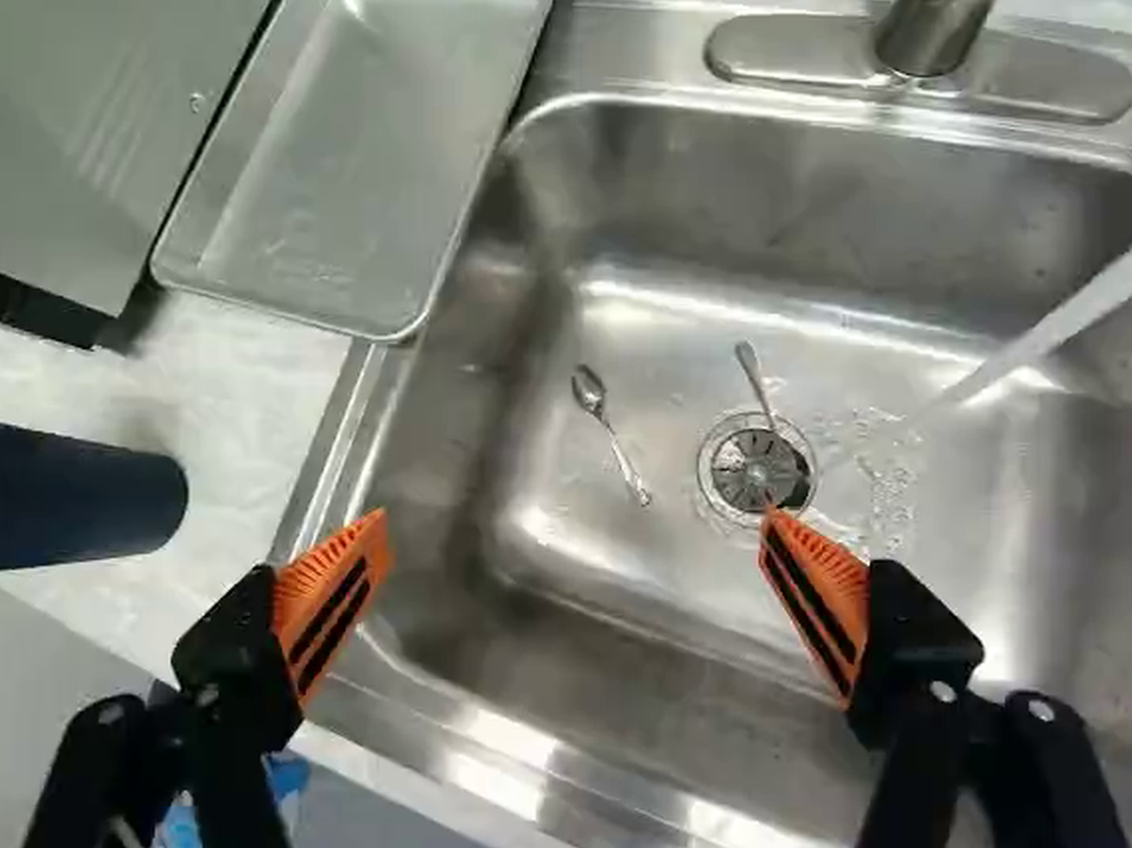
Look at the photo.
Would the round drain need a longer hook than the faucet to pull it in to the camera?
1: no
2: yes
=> 2
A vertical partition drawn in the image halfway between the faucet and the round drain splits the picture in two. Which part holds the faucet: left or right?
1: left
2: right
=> 2
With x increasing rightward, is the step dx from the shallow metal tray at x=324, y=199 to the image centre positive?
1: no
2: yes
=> 2
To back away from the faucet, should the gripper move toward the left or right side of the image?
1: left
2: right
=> 1
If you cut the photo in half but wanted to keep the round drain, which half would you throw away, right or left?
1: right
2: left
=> 2
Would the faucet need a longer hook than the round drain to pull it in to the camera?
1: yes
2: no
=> 2
